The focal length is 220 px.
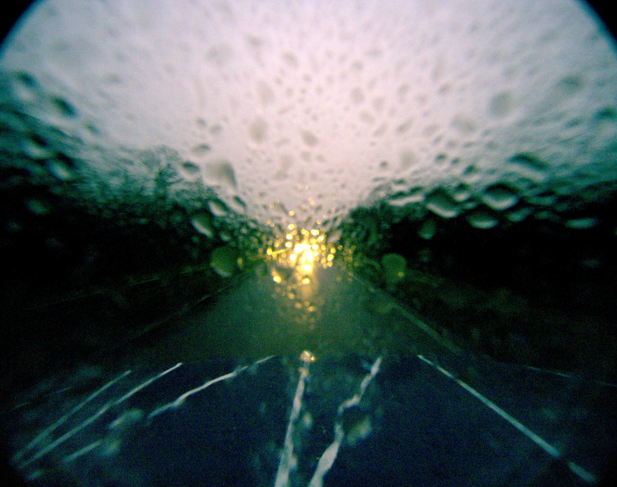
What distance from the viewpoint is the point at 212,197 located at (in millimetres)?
39572

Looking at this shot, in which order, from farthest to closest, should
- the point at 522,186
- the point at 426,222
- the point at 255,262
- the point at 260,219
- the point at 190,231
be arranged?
the point at 260,219 > the point at 190,231 > the point at 255,262 > the point at 426,222 > the point at 522,186

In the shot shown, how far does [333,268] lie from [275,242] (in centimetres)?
6560

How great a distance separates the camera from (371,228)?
3187cm

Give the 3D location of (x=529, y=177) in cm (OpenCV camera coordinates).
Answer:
(960, -300, 944)

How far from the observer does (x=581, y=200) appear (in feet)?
22.8

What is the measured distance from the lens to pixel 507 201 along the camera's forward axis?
31.4 ft

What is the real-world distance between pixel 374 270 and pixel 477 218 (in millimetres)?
5776

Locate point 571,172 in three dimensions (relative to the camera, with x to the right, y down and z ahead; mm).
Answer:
(8493, -2393, 7017)

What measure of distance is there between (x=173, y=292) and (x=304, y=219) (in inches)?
200

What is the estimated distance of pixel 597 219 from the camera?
658cm

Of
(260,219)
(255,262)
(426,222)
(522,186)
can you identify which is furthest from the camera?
(260,219)

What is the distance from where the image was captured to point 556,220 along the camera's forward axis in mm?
7264

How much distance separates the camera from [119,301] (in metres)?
4.39

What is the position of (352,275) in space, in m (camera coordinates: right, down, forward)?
(2.15, 1.47, 10.91)

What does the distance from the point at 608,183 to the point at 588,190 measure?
538 millimetres

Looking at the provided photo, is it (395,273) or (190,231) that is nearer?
(395,273)

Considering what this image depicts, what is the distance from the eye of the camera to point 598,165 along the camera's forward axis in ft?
22.1

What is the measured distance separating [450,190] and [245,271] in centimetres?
1381

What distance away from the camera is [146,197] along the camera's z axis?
38512 mm

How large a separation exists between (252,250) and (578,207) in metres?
48.6

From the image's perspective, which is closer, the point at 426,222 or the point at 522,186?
the point at 522,186

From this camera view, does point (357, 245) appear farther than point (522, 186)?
Yes
